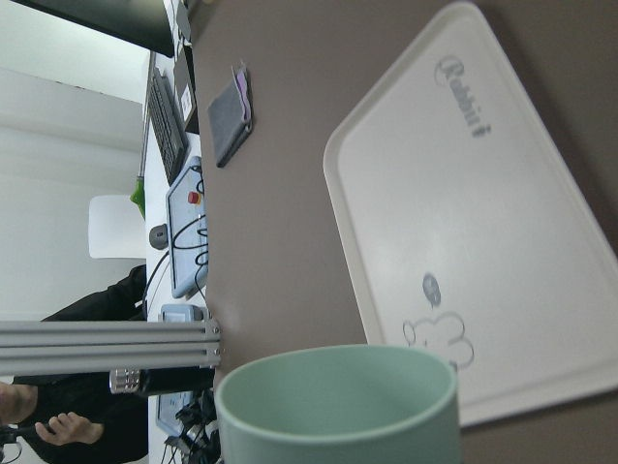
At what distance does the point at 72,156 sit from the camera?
2537 millimetres

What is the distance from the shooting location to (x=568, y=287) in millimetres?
294

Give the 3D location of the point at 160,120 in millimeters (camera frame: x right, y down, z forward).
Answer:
(-454, -340, 1380)

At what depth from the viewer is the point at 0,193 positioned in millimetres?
2428

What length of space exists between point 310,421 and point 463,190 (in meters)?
0.260

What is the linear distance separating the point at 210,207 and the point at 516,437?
24.05 inches

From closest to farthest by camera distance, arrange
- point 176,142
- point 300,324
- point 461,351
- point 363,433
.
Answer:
point 363,433 → point 461,351 → point 300,324 → point 176,142

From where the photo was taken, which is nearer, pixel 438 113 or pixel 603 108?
pixel 603 108

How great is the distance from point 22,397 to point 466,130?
4.996ft

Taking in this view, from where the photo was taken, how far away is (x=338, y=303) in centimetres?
48.6

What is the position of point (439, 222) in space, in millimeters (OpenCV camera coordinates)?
(111, -8, 386)

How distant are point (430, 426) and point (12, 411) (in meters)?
1.594

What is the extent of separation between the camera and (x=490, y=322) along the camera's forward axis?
337mm

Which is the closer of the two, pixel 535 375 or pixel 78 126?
pixel 535 375

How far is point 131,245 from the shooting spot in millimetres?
2137

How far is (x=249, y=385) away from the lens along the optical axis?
156 mm

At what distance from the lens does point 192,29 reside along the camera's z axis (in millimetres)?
983

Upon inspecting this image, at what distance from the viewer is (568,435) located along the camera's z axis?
0.286 meters

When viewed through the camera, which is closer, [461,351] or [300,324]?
[461,351]

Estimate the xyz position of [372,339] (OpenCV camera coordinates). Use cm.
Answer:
(6.0, 10.2, 42.8)

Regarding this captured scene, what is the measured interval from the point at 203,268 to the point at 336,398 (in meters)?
0.816

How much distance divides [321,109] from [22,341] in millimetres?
470

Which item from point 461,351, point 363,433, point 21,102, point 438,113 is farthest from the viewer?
point 21,102
